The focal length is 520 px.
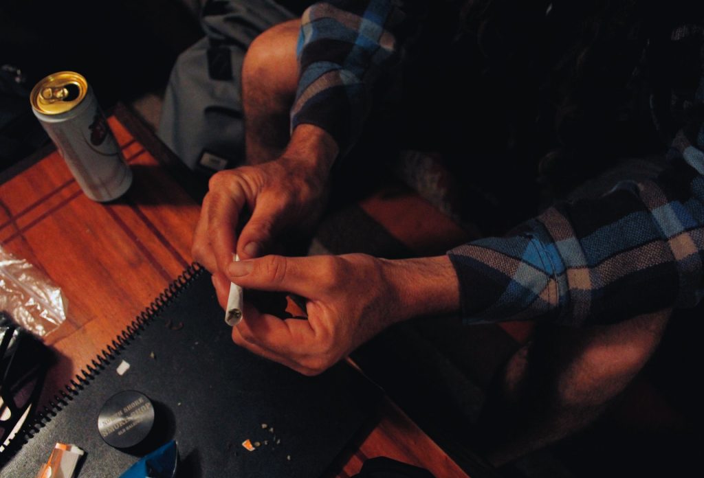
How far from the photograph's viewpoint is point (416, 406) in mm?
698

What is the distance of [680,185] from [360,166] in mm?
816

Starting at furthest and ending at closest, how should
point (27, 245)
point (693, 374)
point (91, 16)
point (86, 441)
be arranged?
point (91, 16)
point (693, 374)
point (27, 245)
point (86, 441)

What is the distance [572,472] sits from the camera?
3.85ft

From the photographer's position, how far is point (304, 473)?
0.63 meters

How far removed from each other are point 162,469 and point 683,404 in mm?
1169

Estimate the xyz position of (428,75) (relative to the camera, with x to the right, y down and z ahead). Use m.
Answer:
(0.16, -0.35, 1.09)

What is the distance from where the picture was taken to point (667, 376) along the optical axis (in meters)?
1.19

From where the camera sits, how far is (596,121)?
0.94 meters

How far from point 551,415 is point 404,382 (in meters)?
0.37

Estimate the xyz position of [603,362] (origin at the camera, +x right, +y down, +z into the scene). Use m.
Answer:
(0.42, 0.20, 0.85)

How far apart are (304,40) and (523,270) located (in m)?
0.59

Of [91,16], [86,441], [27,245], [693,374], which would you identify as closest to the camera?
[86,441]

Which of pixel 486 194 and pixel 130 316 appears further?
pixel 486 194

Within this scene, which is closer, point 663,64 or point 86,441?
point 86,441

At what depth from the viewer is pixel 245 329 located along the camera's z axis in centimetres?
62

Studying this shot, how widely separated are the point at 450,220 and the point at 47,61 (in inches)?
46.4

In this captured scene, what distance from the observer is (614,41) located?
0.85 meters

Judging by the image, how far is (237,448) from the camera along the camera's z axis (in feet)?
2.10

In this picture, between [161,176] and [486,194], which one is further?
[486,194]

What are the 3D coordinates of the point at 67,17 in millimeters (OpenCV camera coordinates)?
(-786, -612, 1424)

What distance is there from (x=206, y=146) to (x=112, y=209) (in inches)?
22.8

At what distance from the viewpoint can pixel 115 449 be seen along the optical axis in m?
0.63
